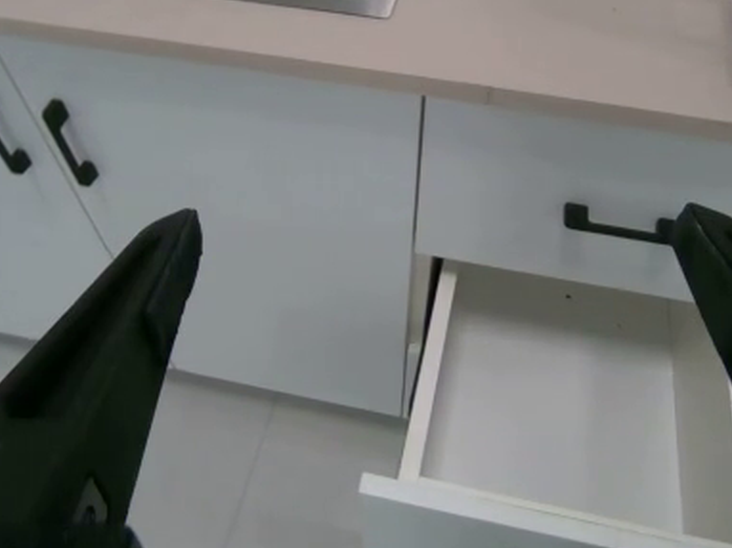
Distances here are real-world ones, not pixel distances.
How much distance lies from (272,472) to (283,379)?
0.177m

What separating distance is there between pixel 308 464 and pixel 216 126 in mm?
617

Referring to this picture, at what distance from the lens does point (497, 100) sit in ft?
1.441

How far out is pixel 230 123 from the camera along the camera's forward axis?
1.776 ft

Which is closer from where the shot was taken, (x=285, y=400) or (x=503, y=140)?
(x=503, y=140)

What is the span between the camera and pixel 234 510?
956 mm

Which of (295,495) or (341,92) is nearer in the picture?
(341,92)

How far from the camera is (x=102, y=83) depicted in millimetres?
543

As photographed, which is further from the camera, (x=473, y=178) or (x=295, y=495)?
(x=295, y=495)

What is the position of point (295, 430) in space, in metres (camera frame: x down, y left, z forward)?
(0.255, 0.112, 1.017)

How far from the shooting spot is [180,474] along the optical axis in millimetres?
989

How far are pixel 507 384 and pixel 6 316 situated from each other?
30.32 inches

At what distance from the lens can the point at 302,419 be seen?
1.029 meters

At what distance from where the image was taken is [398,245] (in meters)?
0.614

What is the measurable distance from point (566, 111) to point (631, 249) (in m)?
0.170

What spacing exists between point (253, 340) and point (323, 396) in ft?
0.473

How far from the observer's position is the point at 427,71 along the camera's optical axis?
44.6 cm

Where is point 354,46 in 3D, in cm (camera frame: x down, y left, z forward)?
(-17.3, 0.8, 47.0)

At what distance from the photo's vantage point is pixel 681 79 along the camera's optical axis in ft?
1.420

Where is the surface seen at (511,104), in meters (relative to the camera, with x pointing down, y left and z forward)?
(-0.122, -0.105, 0.438)

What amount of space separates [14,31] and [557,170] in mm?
451
